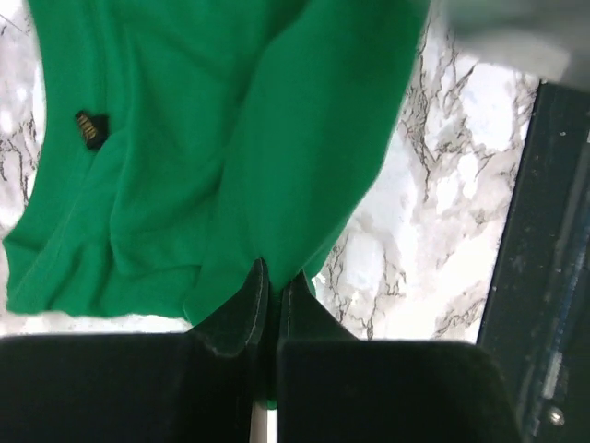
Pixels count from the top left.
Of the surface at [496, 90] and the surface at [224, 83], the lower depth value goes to the surface at [224, 83].
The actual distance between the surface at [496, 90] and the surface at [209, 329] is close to 22.6 centimetres.
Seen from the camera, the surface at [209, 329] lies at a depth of 8.0 centimetres.
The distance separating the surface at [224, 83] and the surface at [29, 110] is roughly 9.4 centimetres.
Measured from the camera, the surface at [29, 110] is 17.1 centimetres away.
